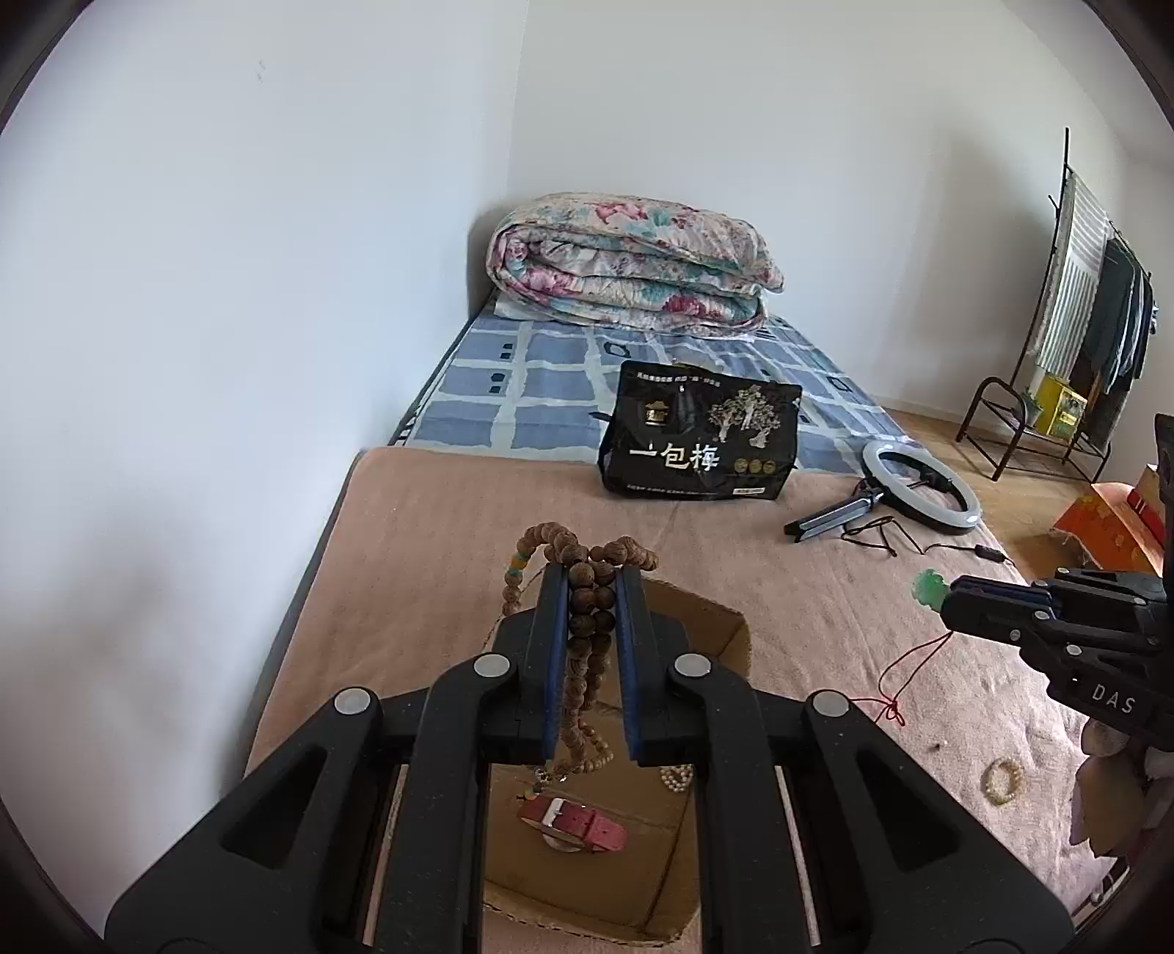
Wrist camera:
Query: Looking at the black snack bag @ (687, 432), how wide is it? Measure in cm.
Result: I'd estimate 15 centimetres.
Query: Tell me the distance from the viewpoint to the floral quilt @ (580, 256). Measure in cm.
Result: 98 centimetres from the camera.
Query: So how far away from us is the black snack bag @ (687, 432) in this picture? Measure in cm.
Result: Looks like 50 centimetres.
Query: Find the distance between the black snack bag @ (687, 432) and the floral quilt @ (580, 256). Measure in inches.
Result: That's roughly 26 inches.
